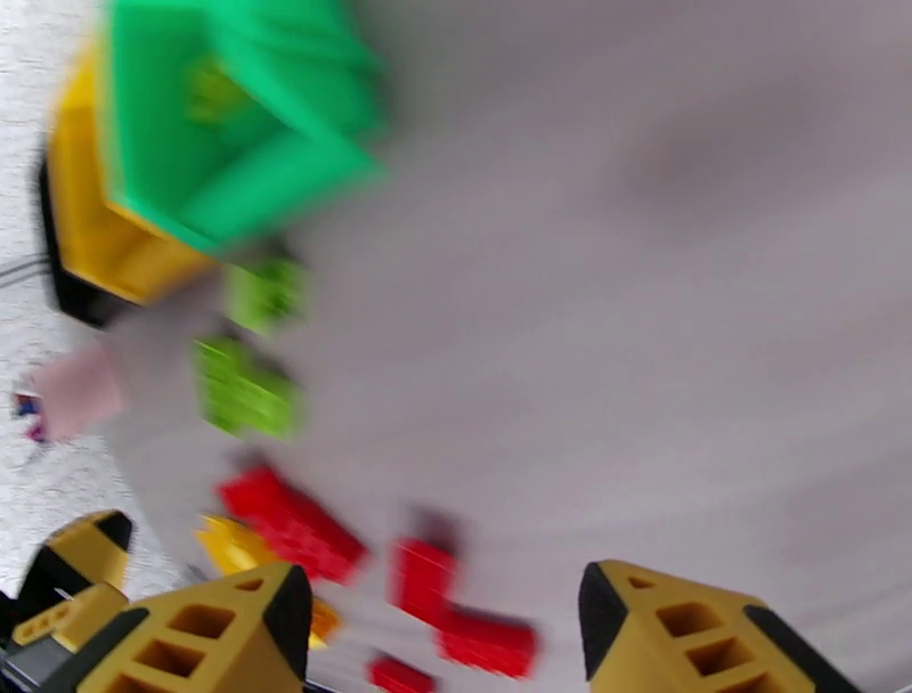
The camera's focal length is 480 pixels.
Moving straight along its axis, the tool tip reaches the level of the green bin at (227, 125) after 20.4 centimetres.
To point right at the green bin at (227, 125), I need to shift 13.0 centimetres to the left and 9.5 centimetres up.
